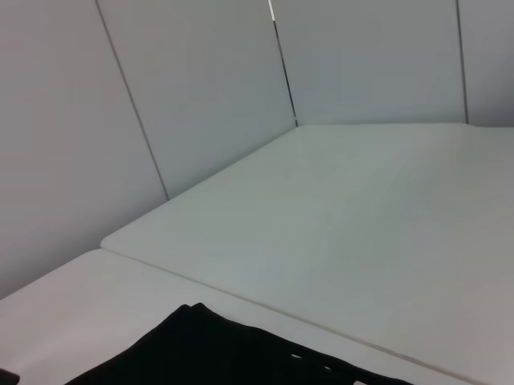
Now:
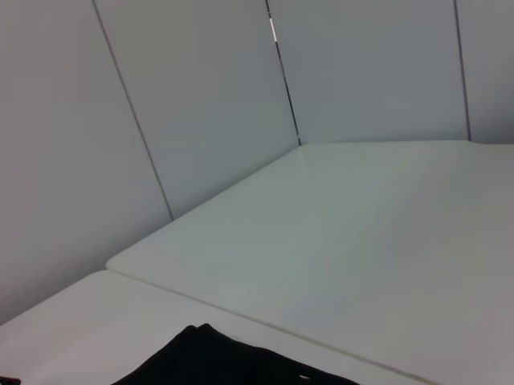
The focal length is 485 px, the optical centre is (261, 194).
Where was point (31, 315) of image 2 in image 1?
[25, 293]
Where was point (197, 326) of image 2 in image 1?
[190, 306]
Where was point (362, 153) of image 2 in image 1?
[359, 136]
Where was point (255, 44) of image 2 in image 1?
[253, 22]
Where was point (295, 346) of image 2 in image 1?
[289, 327]
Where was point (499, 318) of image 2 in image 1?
[492, 301]
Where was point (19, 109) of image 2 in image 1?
[12, 85]
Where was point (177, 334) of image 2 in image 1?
[170, 314]
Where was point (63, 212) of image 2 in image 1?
[57, 191]
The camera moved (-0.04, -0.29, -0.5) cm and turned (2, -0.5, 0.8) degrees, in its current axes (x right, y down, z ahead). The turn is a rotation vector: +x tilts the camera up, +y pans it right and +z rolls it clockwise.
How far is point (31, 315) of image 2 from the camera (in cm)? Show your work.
Match in image 1: (25, 293)
Lens distortion: small
Corrected for the turn = (25, 293) rotated by (-2, 0.5, -0.8) degrees = (30, 314)
Parallax in x = 30 − 31 = -1 px, too small to triangulate
Estimated depth ≈ 74.3 cm
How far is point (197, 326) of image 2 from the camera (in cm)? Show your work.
Match in image 1: (190, 306)
Lens distortion: small
Corrected for the turn = (190, 306) rotated by (-2, 0.5, -0.8) degrees = (195, 325)
Parallax in x = 195 − 197 = -2 px, too small to triangulate
Estimated depth ≈ 59.2 cm
